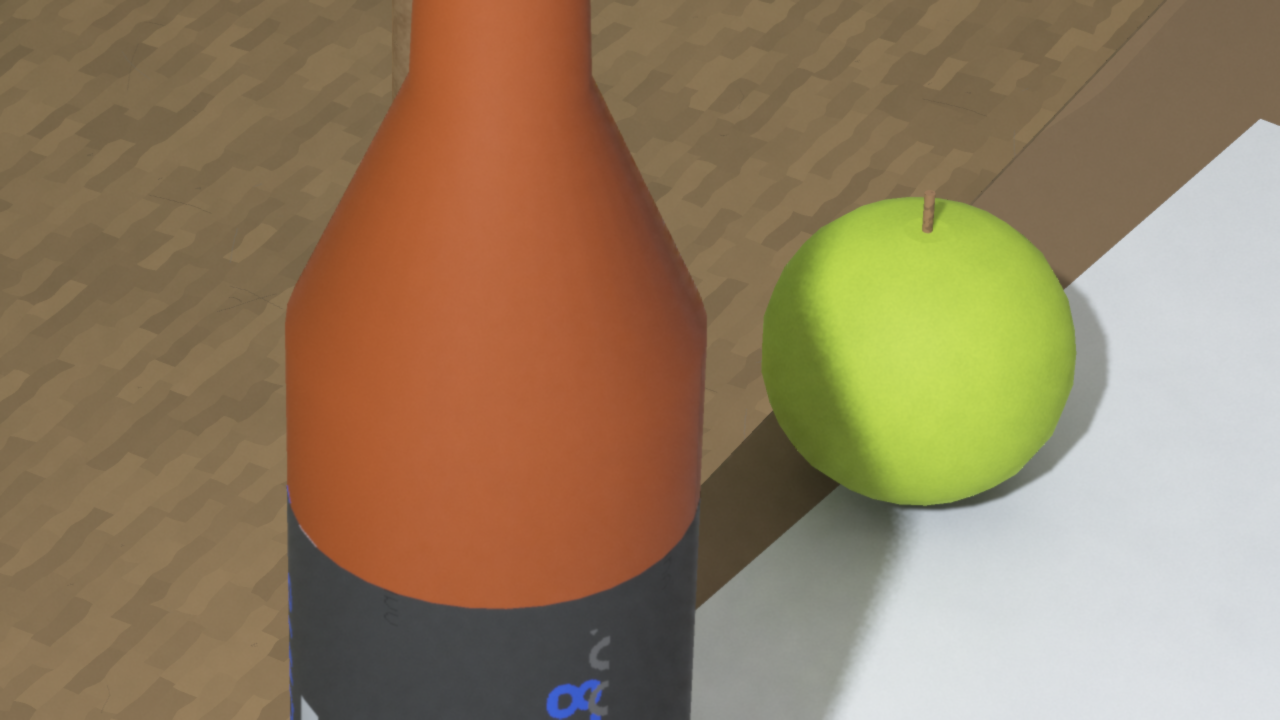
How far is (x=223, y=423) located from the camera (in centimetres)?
231.3

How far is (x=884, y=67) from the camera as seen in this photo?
2.58 m

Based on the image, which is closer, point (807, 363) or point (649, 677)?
point (649, 677)

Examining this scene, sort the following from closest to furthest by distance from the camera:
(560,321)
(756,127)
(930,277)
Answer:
(560,321), (930,277), (756,127)

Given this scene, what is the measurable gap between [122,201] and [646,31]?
31.1 cm

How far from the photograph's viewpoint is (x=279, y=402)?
2328mm

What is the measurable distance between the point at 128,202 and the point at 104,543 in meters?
0.28

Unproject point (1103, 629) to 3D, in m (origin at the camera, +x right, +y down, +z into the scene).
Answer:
(0.105, 0.061, 1.130)

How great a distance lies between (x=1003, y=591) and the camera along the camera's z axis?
3.740ft

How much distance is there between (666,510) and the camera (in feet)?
2.94

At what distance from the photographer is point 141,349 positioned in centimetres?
236.0

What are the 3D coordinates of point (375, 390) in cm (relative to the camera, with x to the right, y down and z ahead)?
(-4.6, 0.5, 87.0)

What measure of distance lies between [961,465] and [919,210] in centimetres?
6.0

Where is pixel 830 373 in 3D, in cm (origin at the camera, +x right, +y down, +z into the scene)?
(4.3, 0.3, 112.9)

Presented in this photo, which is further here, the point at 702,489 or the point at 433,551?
the point at 702,489

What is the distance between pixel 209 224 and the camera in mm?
2447

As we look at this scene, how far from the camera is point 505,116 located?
0.85 m

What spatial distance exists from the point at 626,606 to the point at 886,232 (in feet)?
0.85

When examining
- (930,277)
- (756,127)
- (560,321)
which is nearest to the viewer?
(560,321)

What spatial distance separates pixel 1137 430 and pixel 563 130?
36.3cm

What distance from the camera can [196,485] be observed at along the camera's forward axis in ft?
7.46

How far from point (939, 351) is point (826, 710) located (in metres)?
0.09
